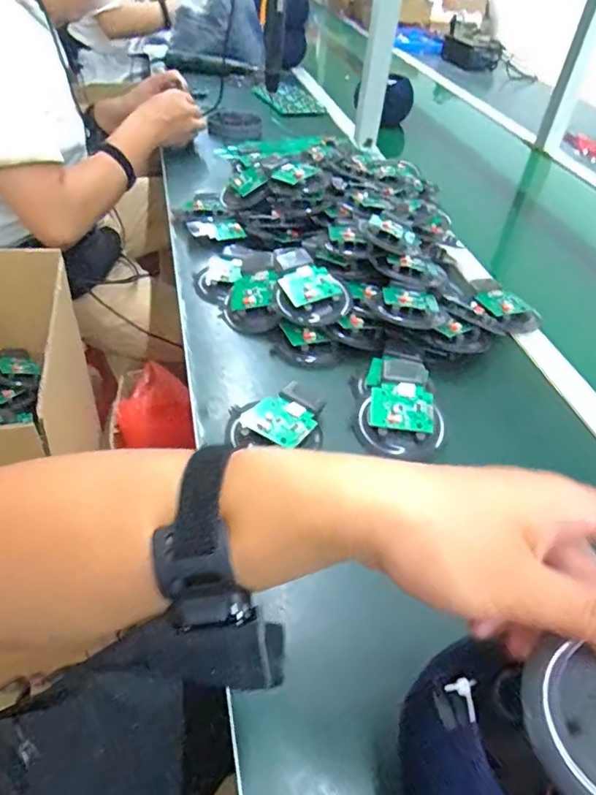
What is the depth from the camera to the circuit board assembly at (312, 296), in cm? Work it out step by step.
Opposite edges: (273, 298), (351, 299)
True size across the view ≈ 9.0 cm
Apparent size = sqrt((351 - 273)^2 + (299 - 298)^2) = 78 px
Focal length ≈ 550 px
Distance from the camera = focal length * true size / apparent size = 550 * 9.0 / 78 = 63.5 cm
